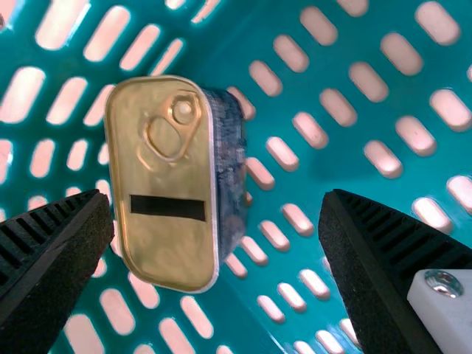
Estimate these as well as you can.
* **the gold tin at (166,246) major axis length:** 4.0 inches
